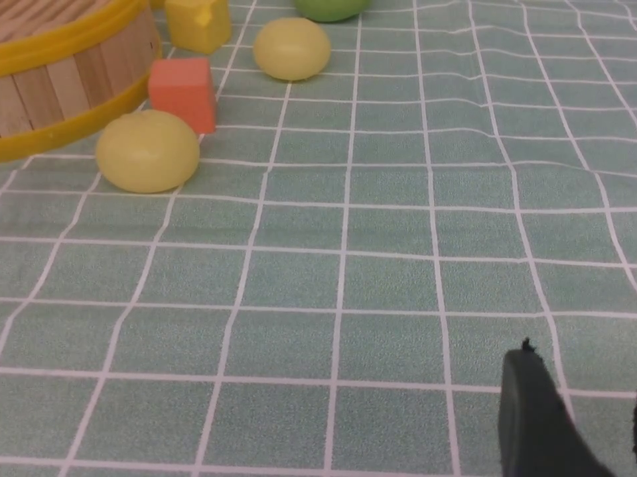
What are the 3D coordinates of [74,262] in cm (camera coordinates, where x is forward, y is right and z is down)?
(31.9, -12.5, 1.3)

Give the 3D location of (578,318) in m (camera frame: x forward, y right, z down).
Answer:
(0.256, 0.113, 0.035)

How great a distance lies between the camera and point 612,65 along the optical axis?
16.67 inches

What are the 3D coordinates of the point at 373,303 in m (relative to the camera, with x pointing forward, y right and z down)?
(0.274, 0.025, 0.030)

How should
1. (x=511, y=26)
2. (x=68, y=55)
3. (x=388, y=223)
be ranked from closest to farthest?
1. (x=388, y=223)
2. (x=68, y=55)
3. (x=511, y=26)

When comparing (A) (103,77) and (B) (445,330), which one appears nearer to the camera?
(B) (445,330)

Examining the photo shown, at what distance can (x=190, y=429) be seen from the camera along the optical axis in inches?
9.49

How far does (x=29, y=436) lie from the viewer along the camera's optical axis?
0.797 feet

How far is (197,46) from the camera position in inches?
19.43

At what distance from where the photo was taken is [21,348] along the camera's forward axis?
276 millimetres

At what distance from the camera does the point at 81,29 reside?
0.380 m

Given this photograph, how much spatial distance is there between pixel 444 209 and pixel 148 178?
16.4cm

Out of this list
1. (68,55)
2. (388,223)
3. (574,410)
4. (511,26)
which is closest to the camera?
(574,410)

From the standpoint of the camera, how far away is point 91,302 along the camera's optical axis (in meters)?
0.297

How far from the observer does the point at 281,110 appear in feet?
1.374

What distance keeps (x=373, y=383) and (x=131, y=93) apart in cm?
27.7

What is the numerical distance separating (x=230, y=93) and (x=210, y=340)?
229 mm

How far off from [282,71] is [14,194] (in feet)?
0.631

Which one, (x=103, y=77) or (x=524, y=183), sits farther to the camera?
(x=103, y=77)

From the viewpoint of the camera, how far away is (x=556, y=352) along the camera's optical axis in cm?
24.5

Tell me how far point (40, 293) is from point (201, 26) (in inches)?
10.48

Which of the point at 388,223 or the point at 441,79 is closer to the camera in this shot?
the point at 388,223

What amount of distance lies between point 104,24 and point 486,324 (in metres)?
0.302
